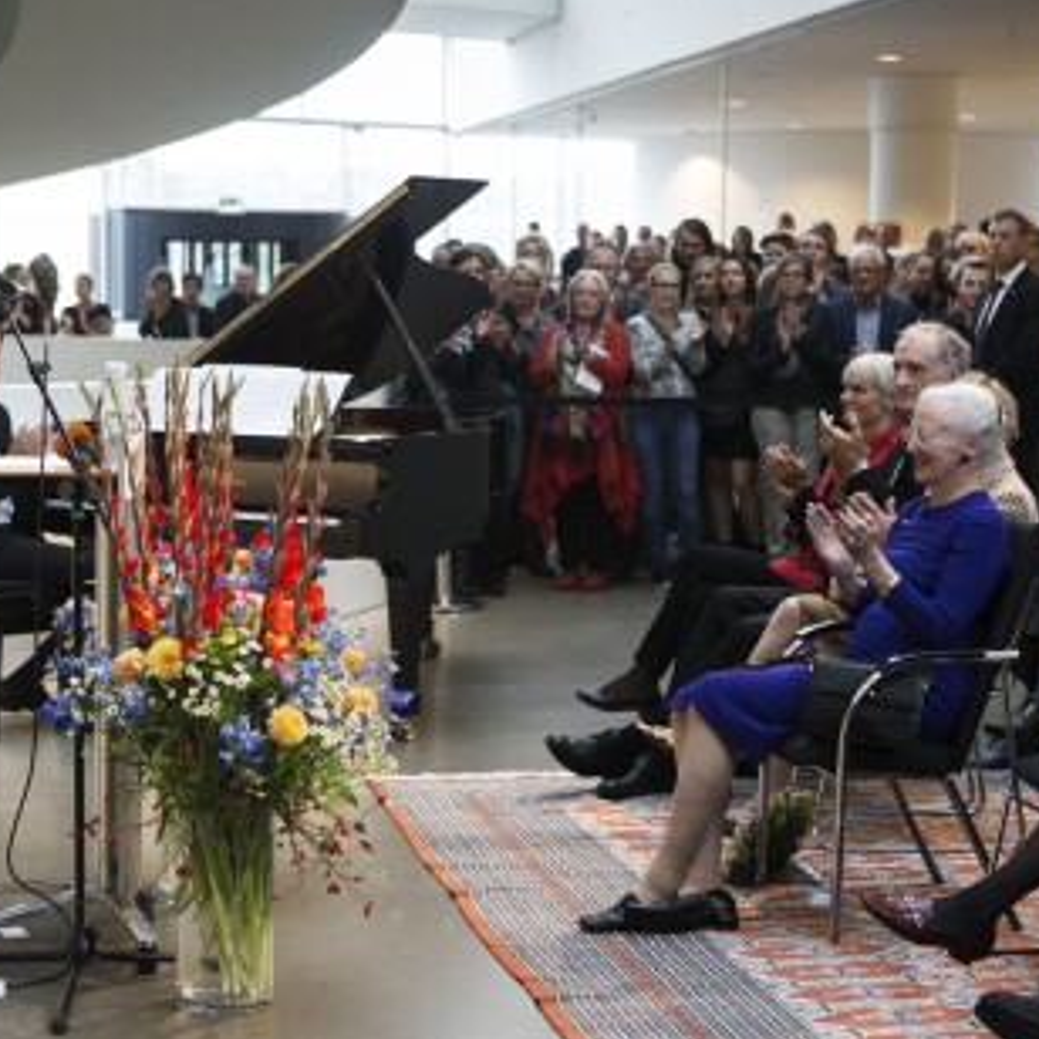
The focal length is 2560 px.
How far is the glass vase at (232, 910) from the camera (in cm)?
500.4
